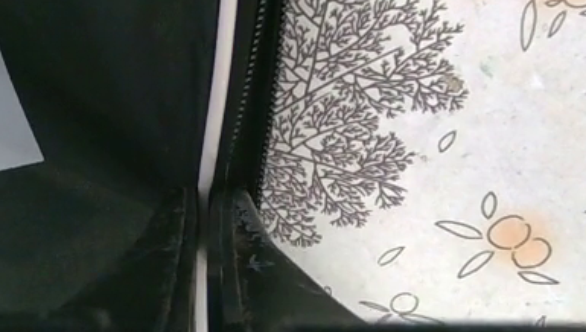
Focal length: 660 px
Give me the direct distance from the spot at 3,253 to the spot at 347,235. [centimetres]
About 8.5 centimetres.

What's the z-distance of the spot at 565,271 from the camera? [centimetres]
Somewhere near 16.4 centimetres.

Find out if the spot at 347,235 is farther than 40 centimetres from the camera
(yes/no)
no

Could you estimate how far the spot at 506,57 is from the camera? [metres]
It's 0.140 metres away.

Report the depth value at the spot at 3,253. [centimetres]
Maybe 15.6 centimetres.

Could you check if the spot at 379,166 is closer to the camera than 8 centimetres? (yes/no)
no

